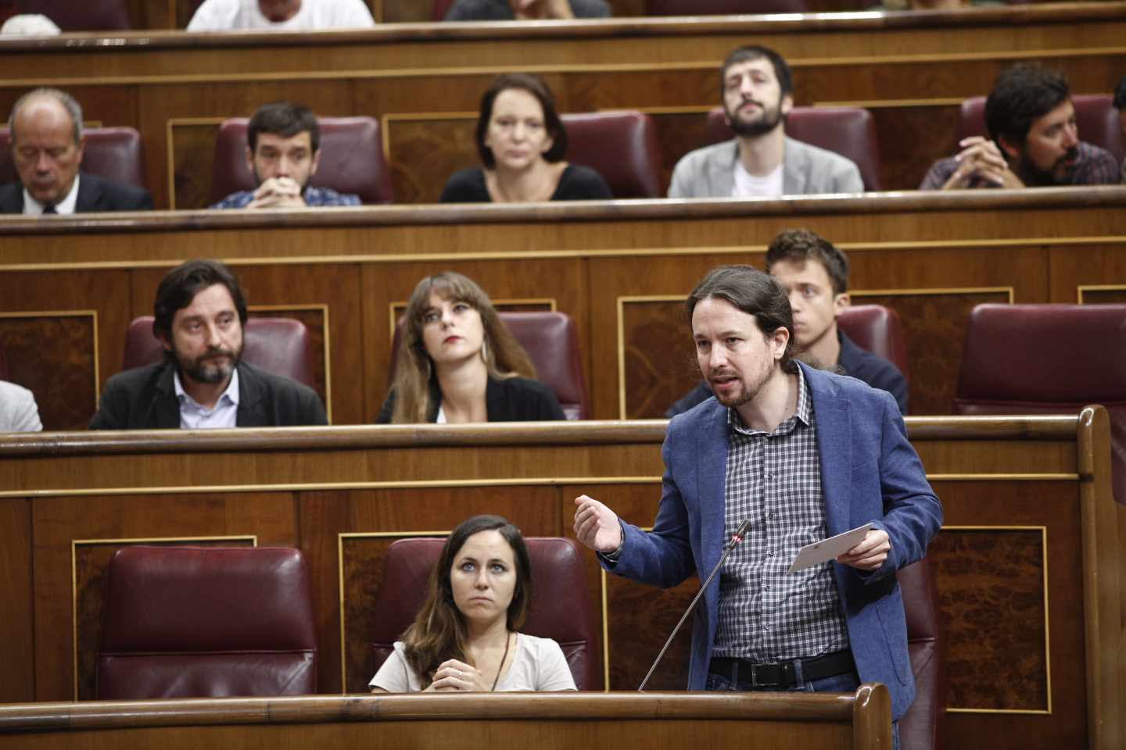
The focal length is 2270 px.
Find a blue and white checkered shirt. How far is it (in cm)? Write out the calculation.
Position in the image: (774, 544)
Opposite edges: (778, 659), (798, 371)
Apparent span = √((798 - 778)² + (659 - 371)²) = 289 px
True span ≈ 47.1 cm
Distance = focal length × true span / apparent span = 2270 × 47.1 / 289 = 370.0 cm
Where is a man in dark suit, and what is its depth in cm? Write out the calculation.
Position in the image: (202, 365)
Opposite edges: (153, 333), (322, 407)
Apparent span = √((322 - 153)² + (407 - 333)²) = 184 px
True span ≈ 40.5 cm
Distance = focal length × true span / apparent span = 2270 × 40.5 / 184 = 499.6 cm
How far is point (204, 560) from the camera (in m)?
4.303
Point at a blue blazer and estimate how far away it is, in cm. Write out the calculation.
Position in the image: (850, 503)
Opposite edges: (624, 523), (934, 530)
Apparent span = √((934 - 624)² + (530 - 523)²) = 310 px
True span ≈ 50.7 cm
Distance = focal length × true span / apparent span = 2270 × 50.7 / 310 = 371.3 cm
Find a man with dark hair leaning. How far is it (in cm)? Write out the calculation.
Position in the image: (818, 315)
Opposite edges: (779, 234), (901, 412)
Apparent span = √((901 - 779)² + (412 - 234)²) = 216 px
True span ≈ 45.4 cm
Distance = focal length × true span / apparent span = 2270 × 45.4 / 216 = 477.1 cm
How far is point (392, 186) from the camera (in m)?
6.301
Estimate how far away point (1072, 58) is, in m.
6.266
